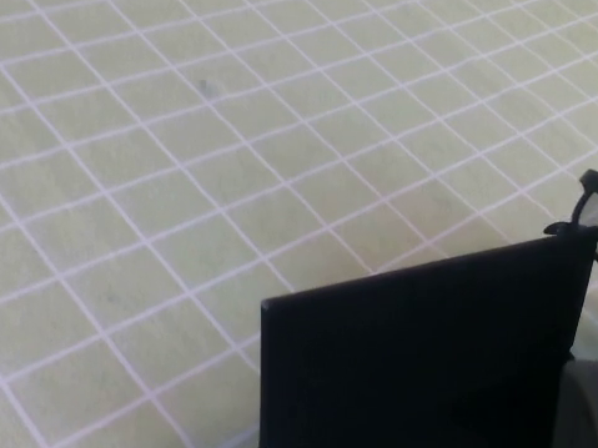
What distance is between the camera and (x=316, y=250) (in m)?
0.41

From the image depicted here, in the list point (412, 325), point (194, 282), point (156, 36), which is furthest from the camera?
point (156, 36)

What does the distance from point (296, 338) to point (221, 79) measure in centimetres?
25.5

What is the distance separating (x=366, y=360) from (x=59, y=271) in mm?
169

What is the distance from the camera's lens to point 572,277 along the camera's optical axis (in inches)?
13.31

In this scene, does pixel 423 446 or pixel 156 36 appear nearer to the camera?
pixel 423 446

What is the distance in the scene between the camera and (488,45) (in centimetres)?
60.0

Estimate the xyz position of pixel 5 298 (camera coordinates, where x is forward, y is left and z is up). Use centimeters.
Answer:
(36.6, 13.9, -3.6)

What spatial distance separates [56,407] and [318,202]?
0.18 metres

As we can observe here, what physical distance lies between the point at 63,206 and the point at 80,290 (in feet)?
0.18

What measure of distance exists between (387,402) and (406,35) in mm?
348

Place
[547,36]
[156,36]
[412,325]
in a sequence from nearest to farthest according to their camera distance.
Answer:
[412,325] → [156,36] → [547,36]

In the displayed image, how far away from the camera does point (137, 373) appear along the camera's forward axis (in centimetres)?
34.0

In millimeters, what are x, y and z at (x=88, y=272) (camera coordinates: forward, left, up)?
(381, 105, -24)

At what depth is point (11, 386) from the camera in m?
0.34

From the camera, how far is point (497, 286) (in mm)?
320

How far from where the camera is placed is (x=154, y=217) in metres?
0.41

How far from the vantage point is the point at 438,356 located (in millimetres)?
318

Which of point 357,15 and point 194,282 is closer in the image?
point 194,282

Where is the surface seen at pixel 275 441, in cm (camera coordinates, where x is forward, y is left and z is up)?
(29.5, 0.9, -8.6)

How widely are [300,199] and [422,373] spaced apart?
152mm

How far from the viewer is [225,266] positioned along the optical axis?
39.1 centimetres

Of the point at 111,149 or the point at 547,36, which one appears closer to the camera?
the point at 111,149
